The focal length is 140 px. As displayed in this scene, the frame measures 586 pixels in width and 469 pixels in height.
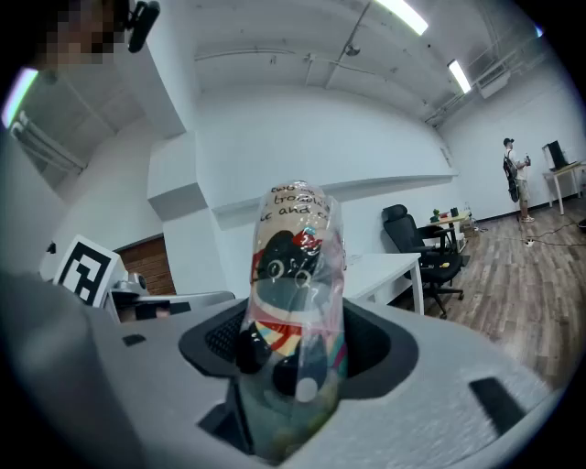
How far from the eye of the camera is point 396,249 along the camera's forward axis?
1441 mm

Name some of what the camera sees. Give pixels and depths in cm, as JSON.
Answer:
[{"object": "folded umbrella", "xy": [295, 276], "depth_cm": 8.1}]

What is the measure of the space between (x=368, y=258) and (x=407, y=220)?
85.4 cm

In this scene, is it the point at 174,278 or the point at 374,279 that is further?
the point at 174,278

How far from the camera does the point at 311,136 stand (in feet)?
4.033

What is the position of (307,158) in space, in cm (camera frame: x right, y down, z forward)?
(12.0, -67.1, 117.6)

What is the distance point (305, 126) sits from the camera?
4.051 feet

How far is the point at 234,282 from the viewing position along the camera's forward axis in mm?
1056

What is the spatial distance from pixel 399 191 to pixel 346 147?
1.017 m

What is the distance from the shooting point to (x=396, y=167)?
145.8cm

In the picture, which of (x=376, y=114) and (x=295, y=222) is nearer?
(x=295, y=222)

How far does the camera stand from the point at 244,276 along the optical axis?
108.1cm

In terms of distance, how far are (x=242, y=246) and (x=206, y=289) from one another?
435mm

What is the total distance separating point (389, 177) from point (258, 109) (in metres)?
1.659

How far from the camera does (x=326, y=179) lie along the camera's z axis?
118.1 cm

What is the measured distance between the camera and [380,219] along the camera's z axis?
1449mm

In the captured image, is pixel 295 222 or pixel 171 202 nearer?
pixel 295 222

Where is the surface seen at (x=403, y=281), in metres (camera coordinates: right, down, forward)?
(1.371, 0.634, 1.411)
